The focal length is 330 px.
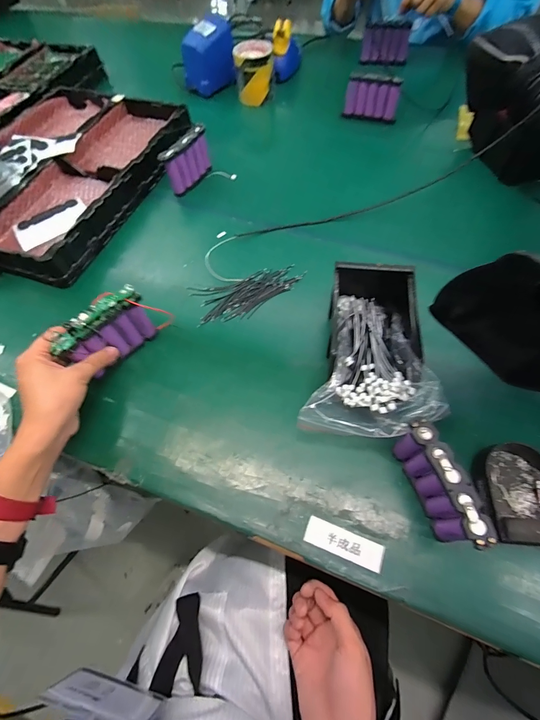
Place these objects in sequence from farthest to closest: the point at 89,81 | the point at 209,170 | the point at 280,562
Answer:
the point at 89,81 > the point at 209,170 > the point at 280,562

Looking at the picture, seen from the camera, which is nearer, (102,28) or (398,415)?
(398,415)

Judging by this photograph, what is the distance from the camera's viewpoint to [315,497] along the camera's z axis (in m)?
0.38

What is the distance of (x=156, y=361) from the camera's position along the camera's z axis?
0.48 metres

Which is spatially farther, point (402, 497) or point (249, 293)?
point (249, 293)

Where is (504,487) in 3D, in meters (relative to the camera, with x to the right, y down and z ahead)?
(0.262, 0.143, 0.369)

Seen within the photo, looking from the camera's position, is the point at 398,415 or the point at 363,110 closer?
the point at 398,415

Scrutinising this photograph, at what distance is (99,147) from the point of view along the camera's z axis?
713 mm

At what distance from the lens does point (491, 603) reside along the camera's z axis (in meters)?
0.36

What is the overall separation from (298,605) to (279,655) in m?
0.09

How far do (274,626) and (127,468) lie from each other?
267 millimetres

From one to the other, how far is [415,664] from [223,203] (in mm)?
1388

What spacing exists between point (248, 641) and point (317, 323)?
0.42 m

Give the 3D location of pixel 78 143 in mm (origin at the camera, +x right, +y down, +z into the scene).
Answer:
(-393, -446, 680)

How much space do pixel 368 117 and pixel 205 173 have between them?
412 mm

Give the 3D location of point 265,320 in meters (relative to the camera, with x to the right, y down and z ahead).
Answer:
(-0.007, -0.059, 0.497)

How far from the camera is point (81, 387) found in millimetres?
390

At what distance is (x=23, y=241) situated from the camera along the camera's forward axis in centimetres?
57.6

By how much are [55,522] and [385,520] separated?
66.5cm

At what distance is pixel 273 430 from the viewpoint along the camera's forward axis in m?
0.42

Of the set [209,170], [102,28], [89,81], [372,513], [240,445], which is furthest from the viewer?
[102,28]

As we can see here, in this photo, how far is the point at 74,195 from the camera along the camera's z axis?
2.064 ft

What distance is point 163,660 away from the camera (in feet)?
1.38
